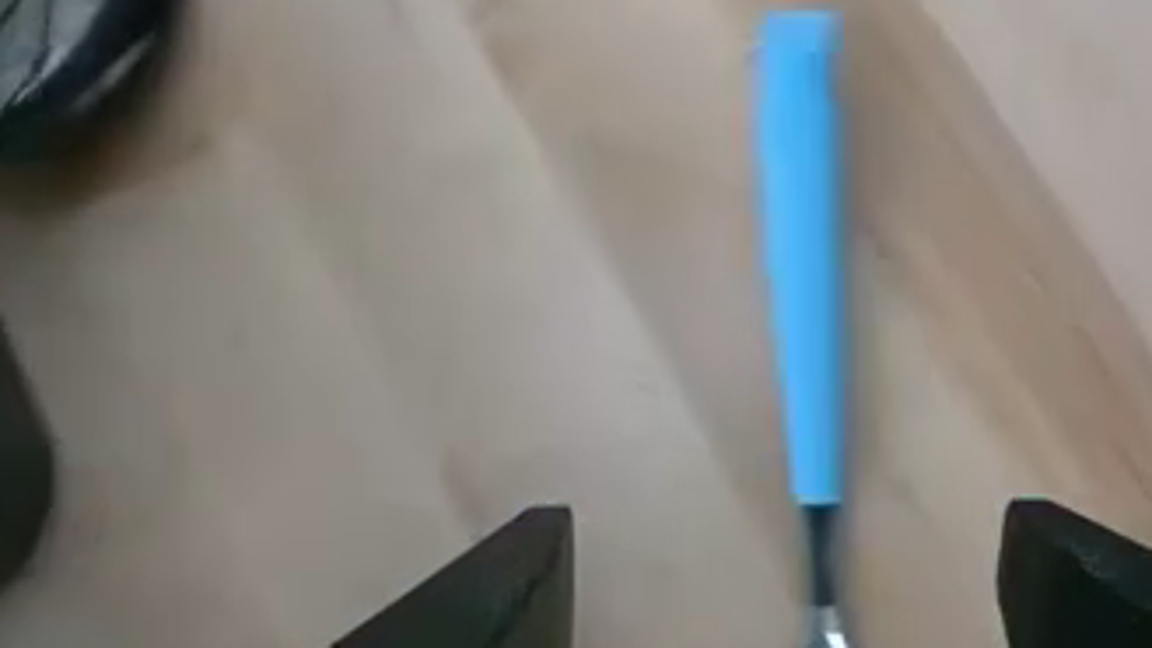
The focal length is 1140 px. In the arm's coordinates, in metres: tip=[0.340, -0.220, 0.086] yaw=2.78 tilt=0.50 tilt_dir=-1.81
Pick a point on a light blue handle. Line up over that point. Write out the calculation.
Light blue handle: pixel (807, 376)
Where the gripper would land: (778, 535)
Offset right in the picture ~ 0.006 m
Offset up in the picture ~ 0.028 m
Picture right, in the arm's axes = (cos(yaw), sin(yaw)) = (cos(2.78), sin(2.78)) = (-0.935, 0.354)
Picture up, in the arm's axes = (-sin(yaw), cos(yaw)) = (-0.354, -0.935)
Move = offset right * picture right + offset up * picture up = 0.006 * (-0.935, 0.354) + 0.028 * (-0.354, -0.935) = (-0.016, -0.024) m
Goal = tip + move = (0.340, -0.220) + (-0.016, -0.024) = (0.324, -0.244) m
Length of the move = sqrt((-0.016)**2 + (-0.024)**2) = 0.029 m
Lined up already (within 0.02 m)? 0.029 >= 0.02, so no
